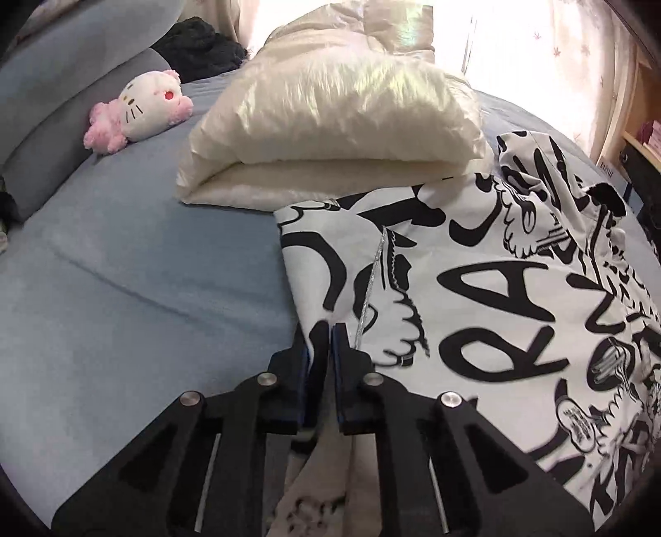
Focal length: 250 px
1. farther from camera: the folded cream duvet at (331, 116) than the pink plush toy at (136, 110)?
no
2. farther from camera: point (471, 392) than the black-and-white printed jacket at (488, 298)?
no
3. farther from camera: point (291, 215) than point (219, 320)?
yes
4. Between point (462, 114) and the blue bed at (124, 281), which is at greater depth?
the blue bed at (124, 281)
